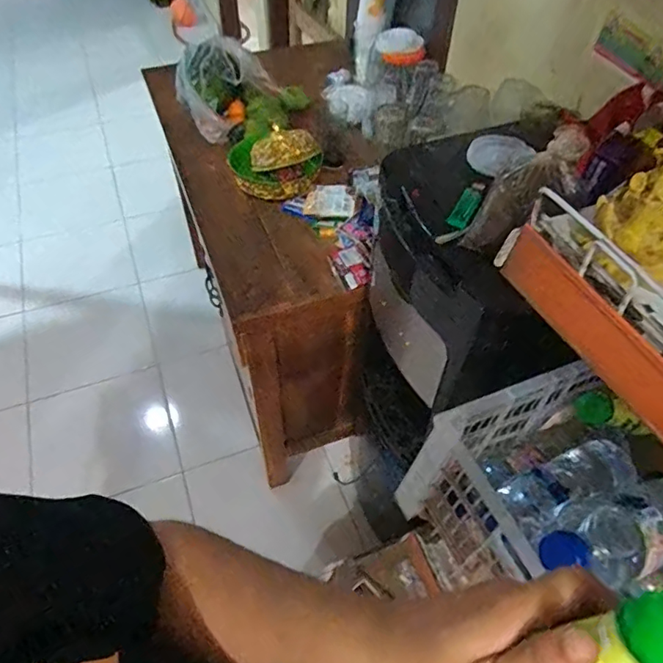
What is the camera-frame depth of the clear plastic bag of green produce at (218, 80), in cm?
121.1
